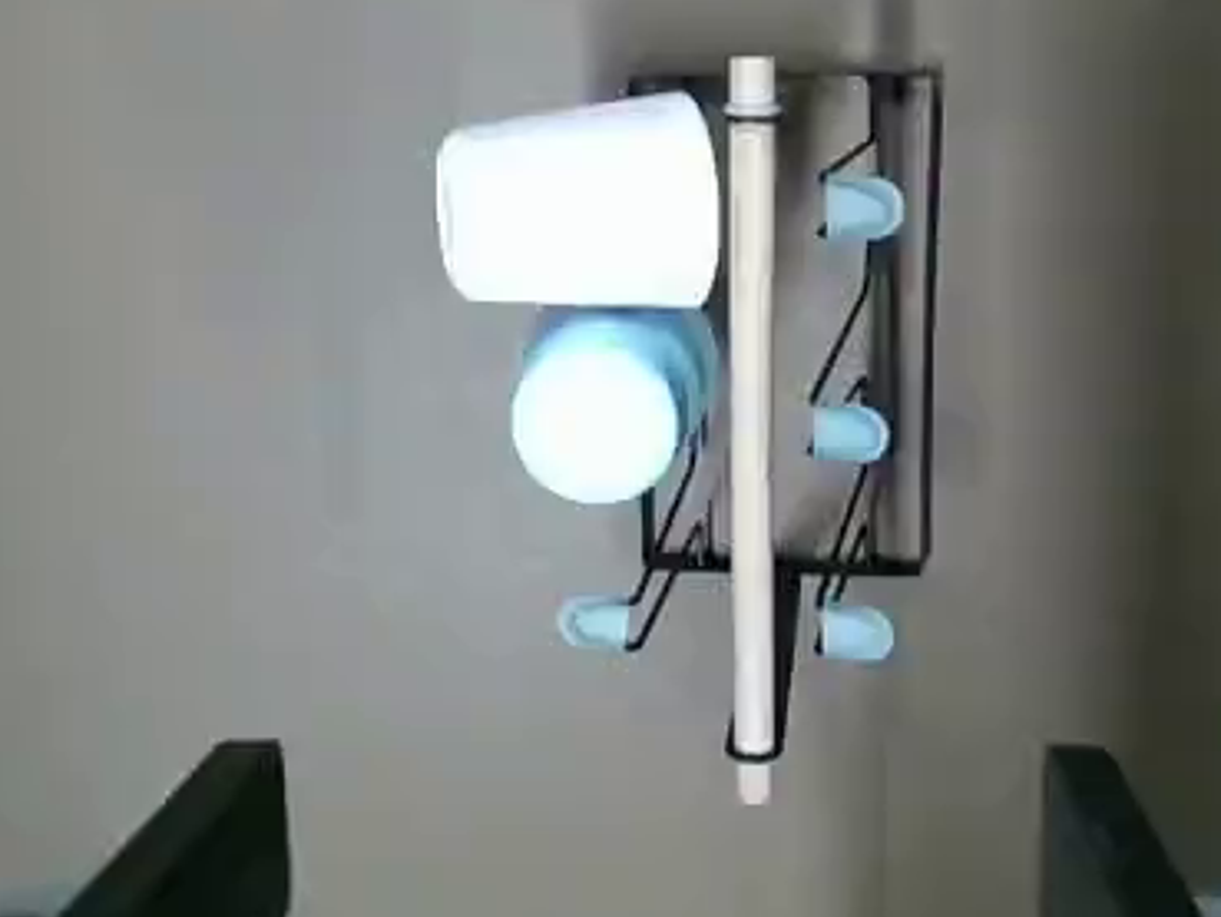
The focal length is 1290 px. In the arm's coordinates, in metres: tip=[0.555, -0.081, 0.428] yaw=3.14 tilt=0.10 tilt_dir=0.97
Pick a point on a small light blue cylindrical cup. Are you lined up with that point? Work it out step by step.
Small light blue cylindrical cup: pixel (613, 392)
Going straight down, the gripper lands at: (770, 343)
Error right in the picture: about -0.052 m
Error up in the picture: about -0.020 m
Picture right, in the arm's axes = (cos(yaw), sin(yaw)) = (cos(3.14), sin(3.14)) = (-1.000, 0.002)
Picture up, in the arm's axes = (-sin(yaw), cos(yaw)) = (-0.002, -1.000)
Move = error right * picture right + error up * picture up = -0.052 * (-1.000, 0.002) + (-0.020) * (-0.002, -1.000) = (0.052, 0.020) m
Target = tip + move = (0.555, -0.081) + (0.052, 0.020) = (0.607, -0.061) m
Length of the move = sqrt(0.052^2 + 0.020^2) = 0.056 m
Lined up (within 0.02 m)? 0.056 >= 0.02, so no
